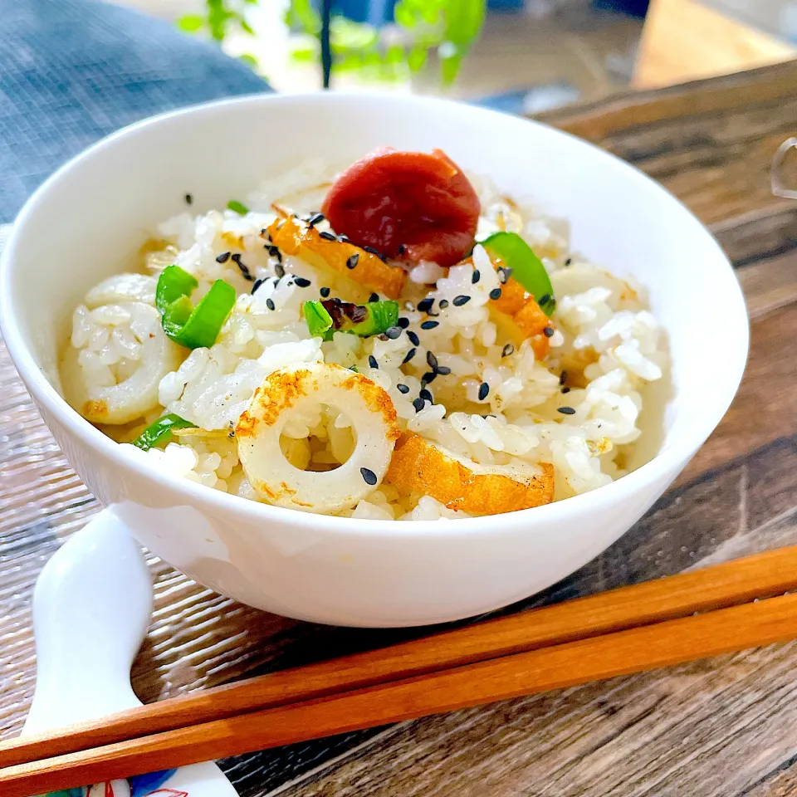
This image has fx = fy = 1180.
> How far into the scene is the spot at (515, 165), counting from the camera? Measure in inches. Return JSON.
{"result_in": 9.6}
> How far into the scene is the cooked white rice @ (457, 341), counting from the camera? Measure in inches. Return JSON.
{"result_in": 8.1}
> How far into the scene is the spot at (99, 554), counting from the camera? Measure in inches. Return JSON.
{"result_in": 7.6}
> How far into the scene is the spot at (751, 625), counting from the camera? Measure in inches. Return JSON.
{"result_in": 7.3}
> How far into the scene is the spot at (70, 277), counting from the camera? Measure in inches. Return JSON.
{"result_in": 8.3}
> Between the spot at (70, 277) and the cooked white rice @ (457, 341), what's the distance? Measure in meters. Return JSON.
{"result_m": 0.070}
